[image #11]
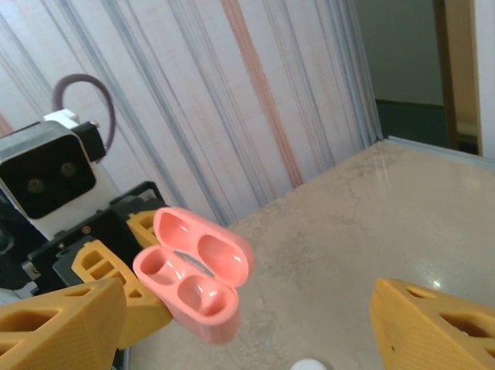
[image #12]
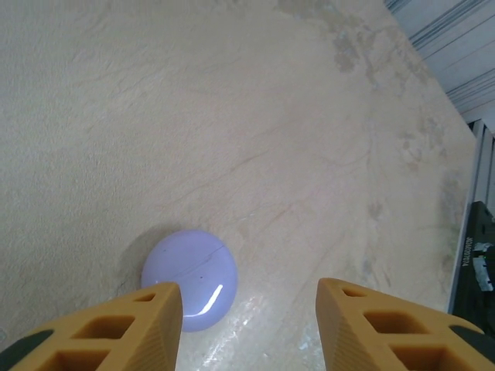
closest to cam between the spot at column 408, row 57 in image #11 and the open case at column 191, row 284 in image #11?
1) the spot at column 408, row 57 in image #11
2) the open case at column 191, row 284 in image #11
2)
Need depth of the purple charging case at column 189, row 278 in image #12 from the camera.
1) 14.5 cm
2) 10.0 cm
1)
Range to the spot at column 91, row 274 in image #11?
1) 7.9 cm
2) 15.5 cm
2)
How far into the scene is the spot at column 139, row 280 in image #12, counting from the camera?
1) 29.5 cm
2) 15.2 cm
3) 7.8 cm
2)
